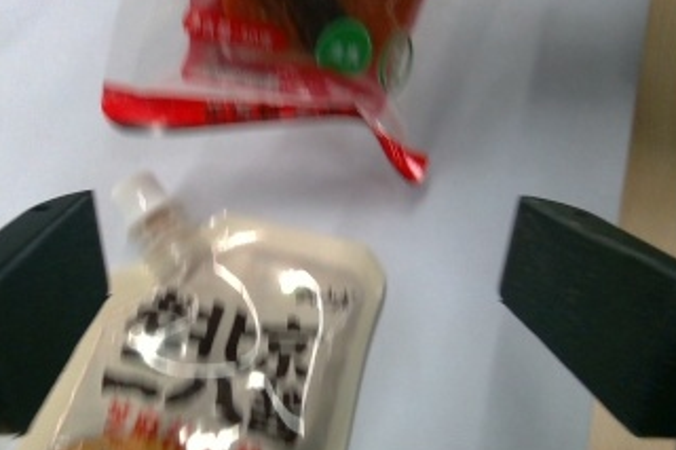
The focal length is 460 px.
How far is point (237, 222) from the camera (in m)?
0.161
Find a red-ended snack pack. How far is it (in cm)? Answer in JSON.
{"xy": [246, 47], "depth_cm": 15.0}
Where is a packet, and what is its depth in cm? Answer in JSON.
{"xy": [218, 385], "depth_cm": 13.0}
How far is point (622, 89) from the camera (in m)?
0.202
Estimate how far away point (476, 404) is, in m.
0.142
